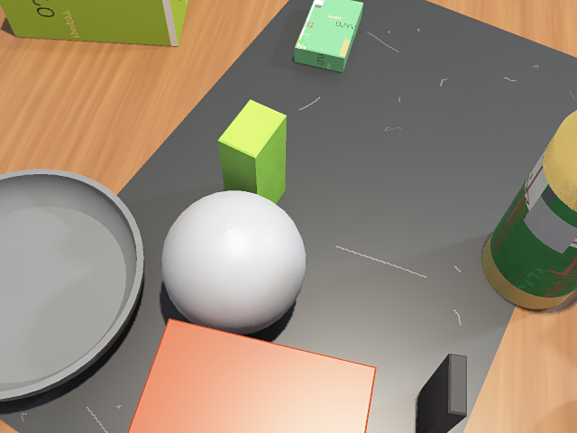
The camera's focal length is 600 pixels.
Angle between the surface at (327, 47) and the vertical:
90°
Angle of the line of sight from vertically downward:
31°
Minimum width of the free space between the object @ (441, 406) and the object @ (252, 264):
0.068 m
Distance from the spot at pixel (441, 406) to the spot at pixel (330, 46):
0.235 m
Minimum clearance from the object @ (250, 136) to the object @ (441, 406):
0.117 m
